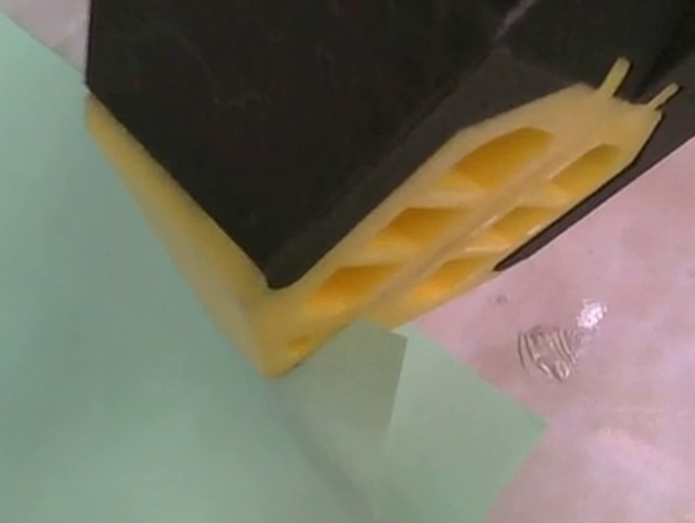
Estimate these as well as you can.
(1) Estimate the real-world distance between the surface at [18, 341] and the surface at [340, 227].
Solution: Approximately 0.121 m.
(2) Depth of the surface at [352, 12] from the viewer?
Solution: Approximately 0.062 m.
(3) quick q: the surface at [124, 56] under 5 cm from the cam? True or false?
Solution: False.
